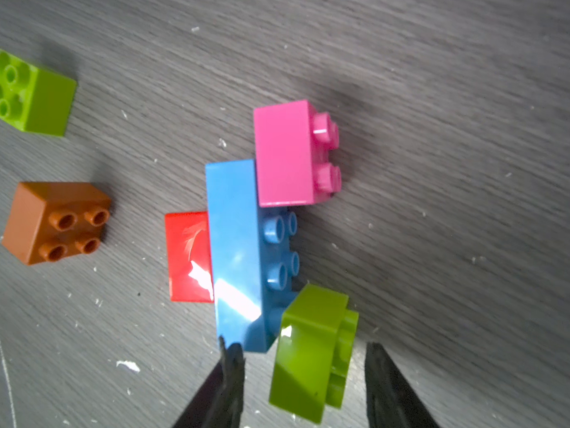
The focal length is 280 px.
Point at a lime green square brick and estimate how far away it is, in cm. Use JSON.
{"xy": [28, 96], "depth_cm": 13.9}
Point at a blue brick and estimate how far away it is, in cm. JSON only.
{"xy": [255, 263], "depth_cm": 9.1}
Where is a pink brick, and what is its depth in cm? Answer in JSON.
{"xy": [296, 134], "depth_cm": 8.8}
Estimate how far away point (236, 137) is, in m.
0.130
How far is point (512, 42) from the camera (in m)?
0.098
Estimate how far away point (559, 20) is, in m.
0.094
